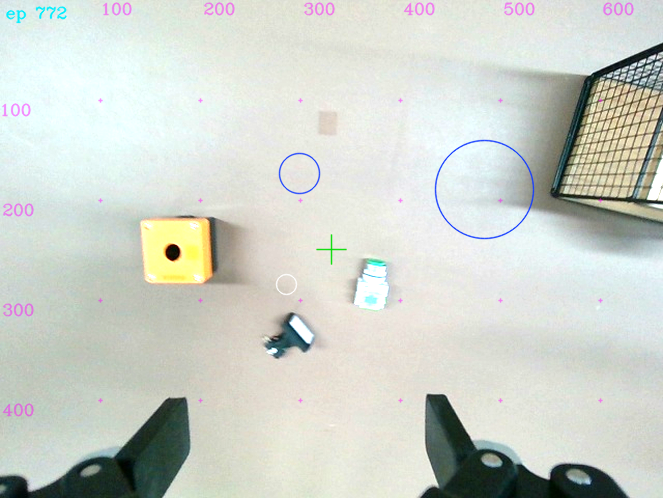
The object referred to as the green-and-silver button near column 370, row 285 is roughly 2.6 inches long.
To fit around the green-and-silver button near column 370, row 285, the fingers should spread 1.6 inches.
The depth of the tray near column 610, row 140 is 17.8 inches.
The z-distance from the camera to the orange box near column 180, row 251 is 19.6 inches.
